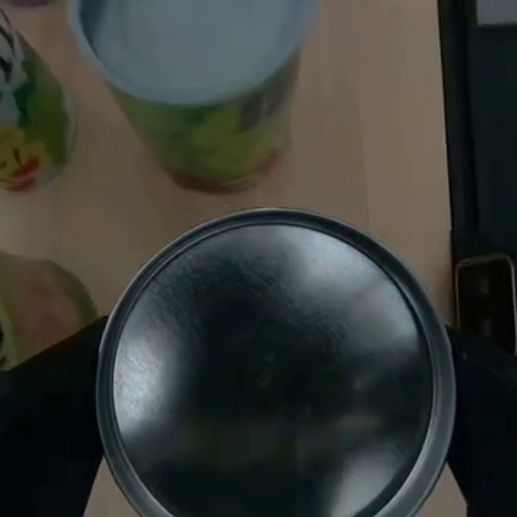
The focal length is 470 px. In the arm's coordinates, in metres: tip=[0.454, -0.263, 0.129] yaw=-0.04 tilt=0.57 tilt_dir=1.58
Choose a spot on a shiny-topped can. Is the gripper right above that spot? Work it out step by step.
Shiny-topped can: pixel (275, 358)
Spot straight below the gripper: (274, 344)
Offset right in the image: about -0.001 m
Offset up in the image: about -0.004 m
Image right, in the arm's axes = (cos(yaw), sin(yaw)) = (cos(-0.04), sin(-0.04)) = (0.999, -0.040)
Image up, in the arm's axes = (-sin(yaw), cos(yaw)) = (0.040, 0.999)
Move = offset right * image right + offset up * image up = -0.001 * (0.999, -0.040) + (-0.004) * (0.040, 0.999) = (-0.001, -0.004) m
New position = tip + move = (0.454, -0.263) + (-0.001, -0.004) = (0.453, -0.267) m
Distance to move = sqrt((-0.001)^2 + (-0.004)^2) = 0.004 m
Lined up (within 0.02 m)? 0.004 < 0.02, so yes
